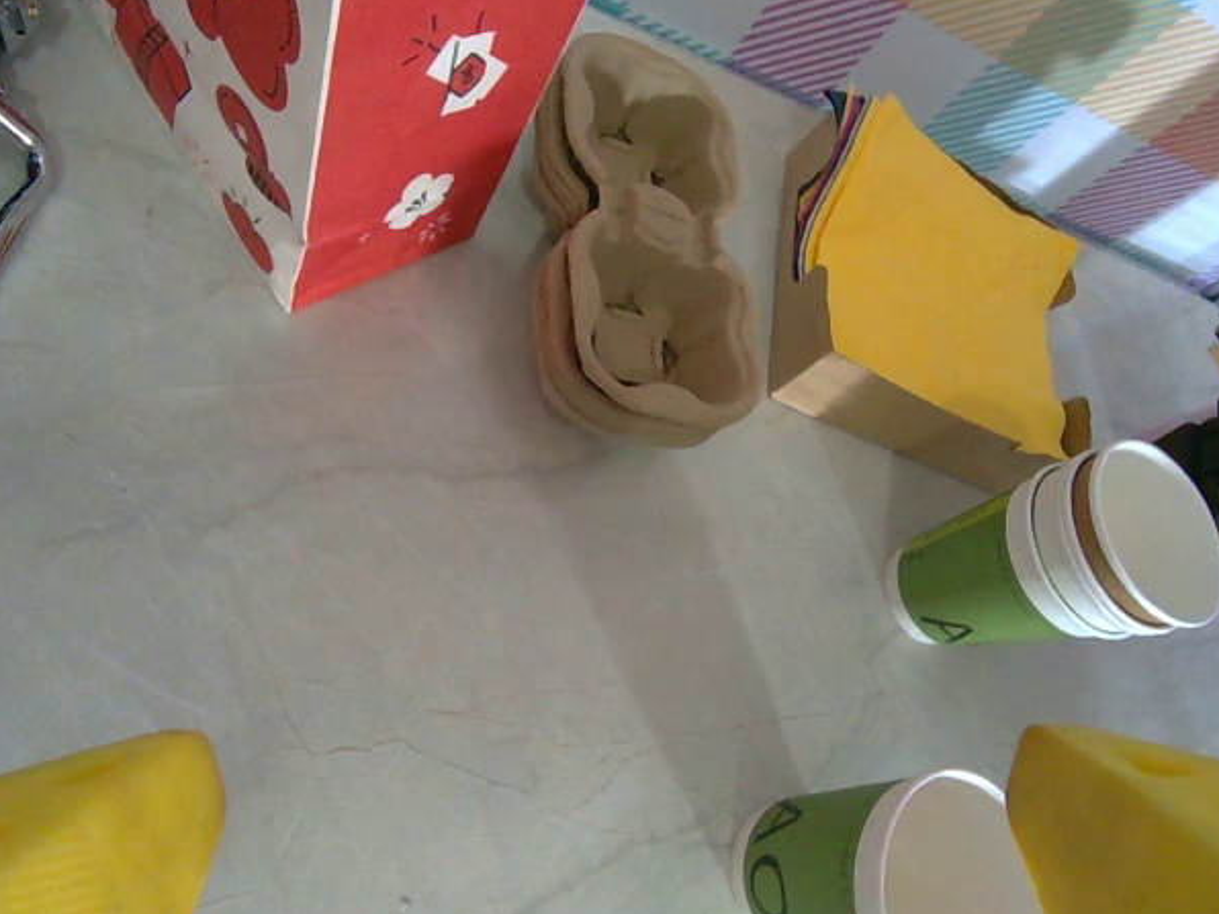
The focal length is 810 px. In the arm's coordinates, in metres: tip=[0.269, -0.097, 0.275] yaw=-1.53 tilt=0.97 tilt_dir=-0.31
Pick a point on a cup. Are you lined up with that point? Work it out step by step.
Cup: pixel (907, 865)
Where the gripper would land if lowered straight down: (298, 816)
Offset right in the image ~ 0.197 m
Offset up in the image ~ -0.017 m
Image right, in the arm's axes = (cos(yaw), sin(yaw)) = (cos(-1.53), sin(-1.53)) = (0.041, -0.999)
Image up, in the arm's axes = (-sin(yaw), cos(yaw)) = (0.999, 0.041)
Move = offset right * image right + offset up * image up = 0.197 * (0.041, -0.999) + (-0.017) * (0.999, 0.041) = (-0.009, -0.198) m
Goal = tip + move = (0.269, -0.097) + (-0.009, -0.198) = (0.260, -0.295) m
Length of the move = sqrt((-0.009)**2 + (-0.198)**2) = 0.198 m
Lined up (within 0.02 m)? 0.198 >= 0.02, so no
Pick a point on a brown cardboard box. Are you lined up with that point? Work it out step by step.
Brown cardboard box: pixel (819, 383)
Where the gripper would land if lowered straight down: (298, 816)
Offset right in the image ~ 0.244 m
Offset up in the image ~ 0.229 m
Image right, in the arm's axes = (cos(yaw), sin(yaw)) = (cos(-1.53), sin(-1.53)) = (0.041, -0.999)
Image up, in the arm's axes = (-sin(yaw), cos(yaw)) = (0.999, 0.041)
Move = offset right * image right + offset up * image up = 0.244 * (0.041, -0.999) + 0.229 * (0.999, 0.041) = (0.239, -0.234) m
Goal = tip + move = (0.269, -0.097) + (0.239, -0.234) = (0.508, -0.331) m
Length of the move = sqrt(0.239**2 + (-0.234)**2) = 0.334 m
Lined up (within 0.02 m)? 0.334 >= 0.02, so no
